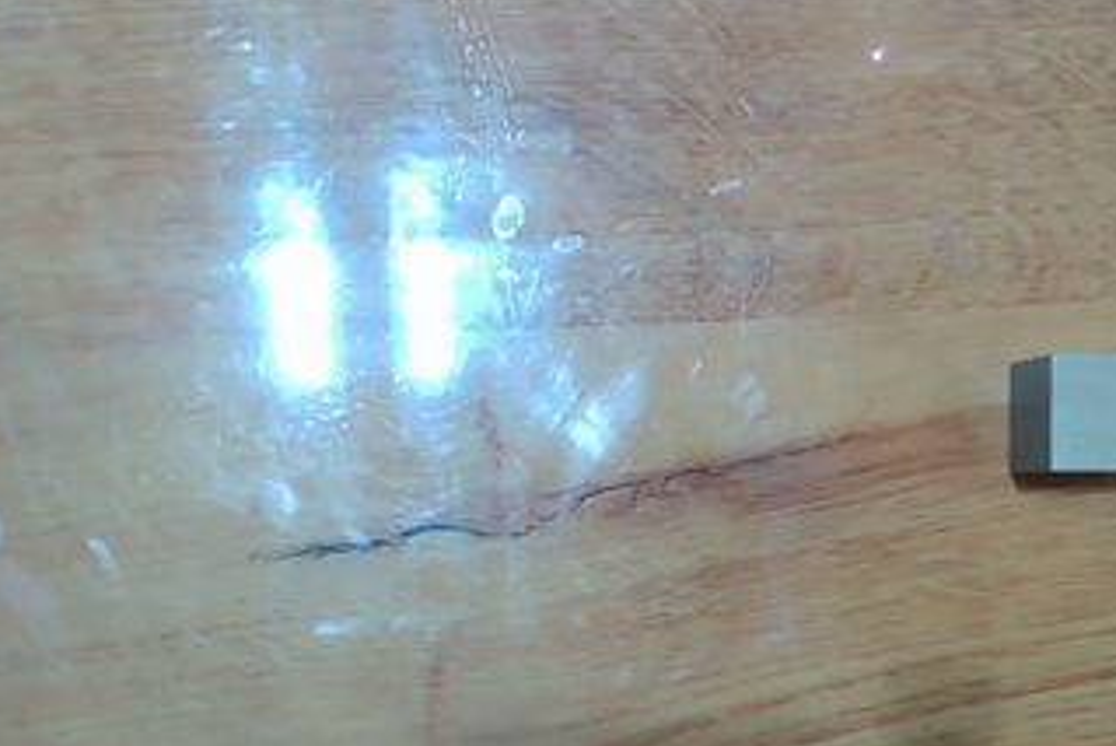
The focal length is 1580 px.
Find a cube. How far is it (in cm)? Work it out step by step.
Position in the image: (1089, 418)
Opposite edges: (1093, 355), (1093, 474)
Size in pixels = 474 - 355 = 119 px
Physical size ~ 3.0 cm
Distance from the camera = focal length * physical size / size in pixels = 1580 * 3.0 / 119 = 39.8 cm
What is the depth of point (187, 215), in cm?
42.5
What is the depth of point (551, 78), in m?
0.42
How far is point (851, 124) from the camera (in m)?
0.42
